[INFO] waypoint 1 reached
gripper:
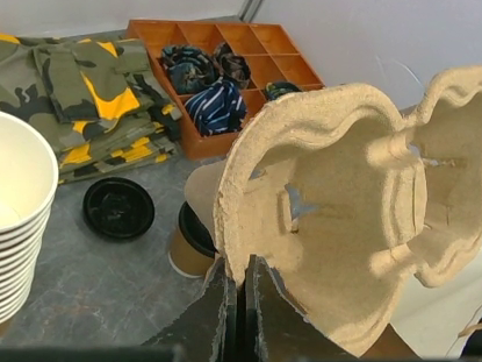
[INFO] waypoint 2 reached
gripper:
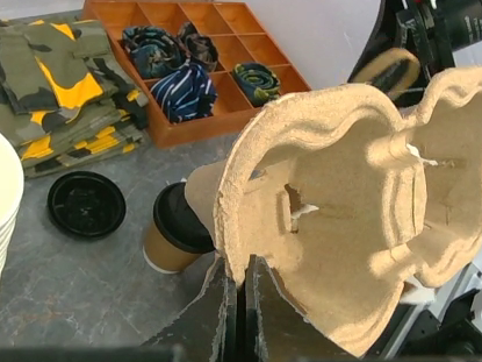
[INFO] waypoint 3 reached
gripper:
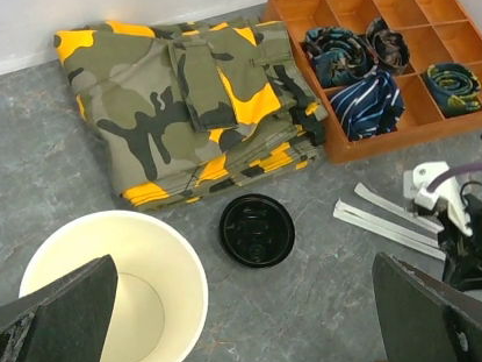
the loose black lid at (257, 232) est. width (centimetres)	9.0
